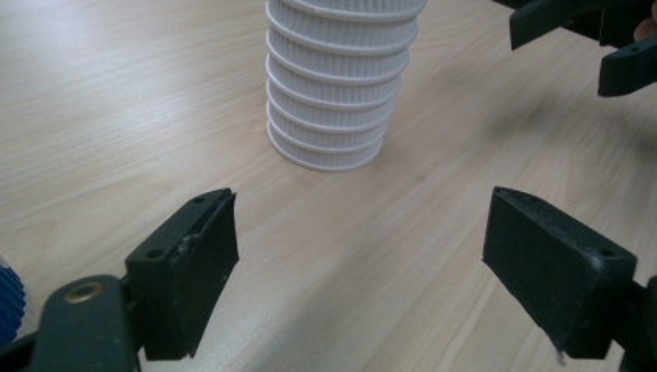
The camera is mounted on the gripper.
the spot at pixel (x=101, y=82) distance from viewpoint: 24 cm
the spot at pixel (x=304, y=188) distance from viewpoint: 20 cm
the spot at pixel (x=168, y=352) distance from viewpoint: 7 cm
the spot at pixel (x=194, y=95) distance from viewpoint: 24 cm
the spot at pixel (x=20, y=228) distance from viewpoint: 16 cm
